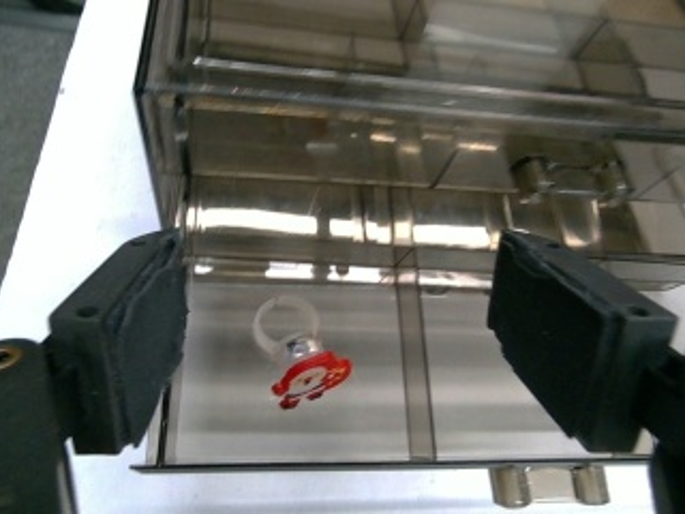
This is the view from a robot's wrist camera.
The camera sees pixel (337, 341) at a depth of 189 millimetres.
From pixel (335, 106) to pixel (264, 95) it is 17 millimetres.
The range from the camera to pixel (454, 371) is 194 millimetres.
